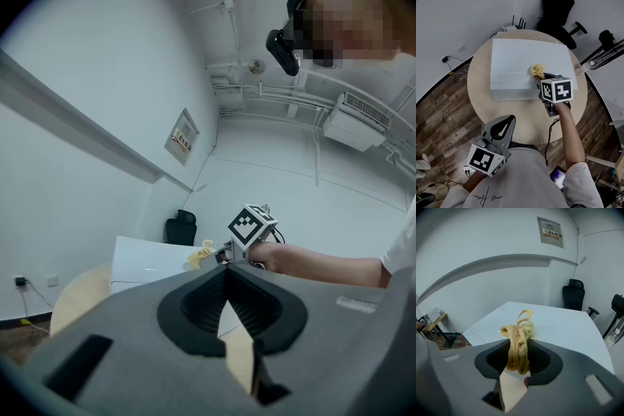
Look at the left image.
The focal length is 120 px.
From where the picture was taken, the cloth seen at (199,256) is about 0.3 meters away.
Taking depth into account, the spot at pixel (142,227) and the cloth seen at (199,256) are 1.2 meters apart.
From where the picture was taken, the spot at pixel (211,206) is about 1.8 meters away.
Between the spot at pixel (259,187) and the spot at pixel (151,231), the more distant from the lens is the spot at pixel (259,187).
